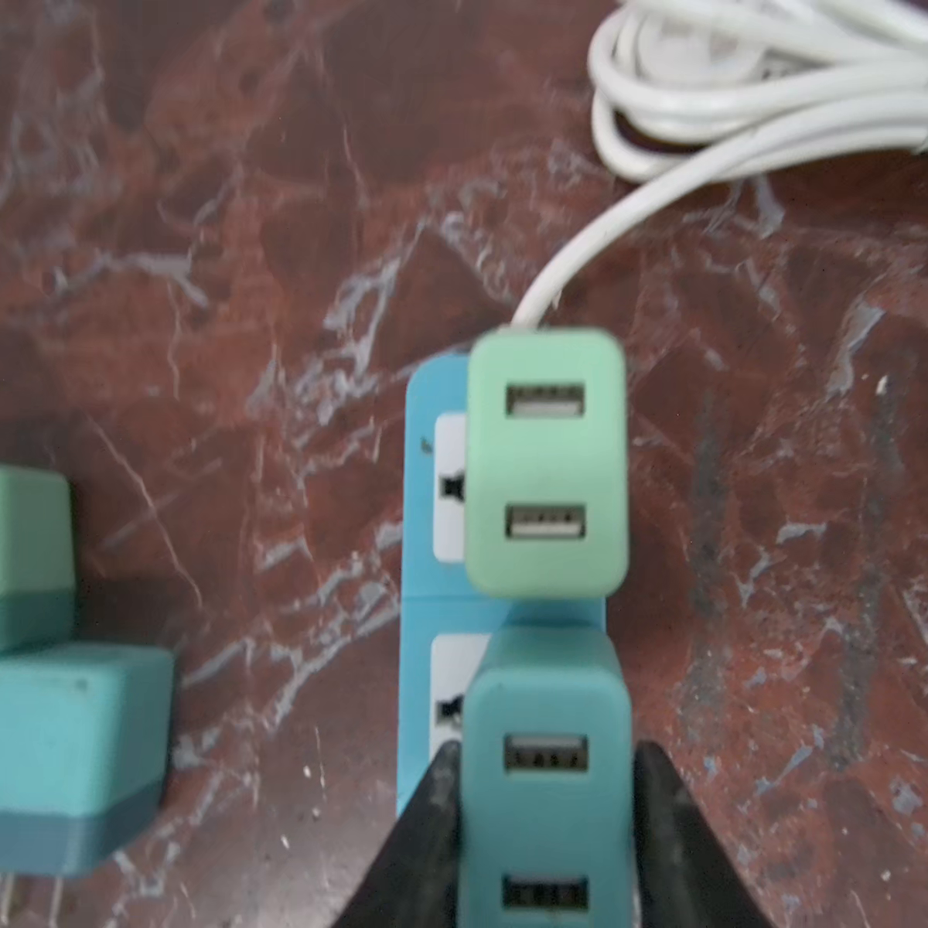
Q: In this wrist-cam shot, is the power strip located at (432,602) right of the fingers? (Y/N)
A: N
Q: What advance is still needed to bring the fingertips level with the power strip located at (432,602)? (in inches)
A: 1.2 in
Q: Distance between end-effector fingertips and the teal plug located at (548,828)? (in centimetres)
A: 1.8 cm
